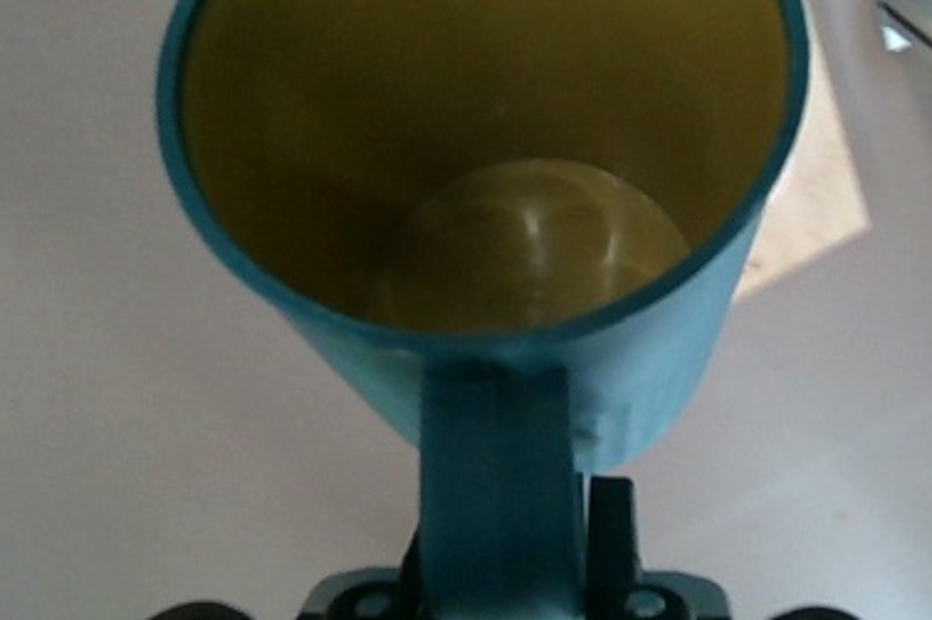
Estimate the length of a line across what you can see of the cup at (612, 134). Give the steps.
Real size ≈ 7.3 cm
Edge pixels: (298, 329), (802, 17)
Size in the image = √((802 − 298)² + (329 − 17)²) = 593 px
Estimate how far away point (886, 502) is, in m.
1.00
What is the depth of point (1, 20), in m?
0.45
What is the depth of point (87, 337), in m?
0.57
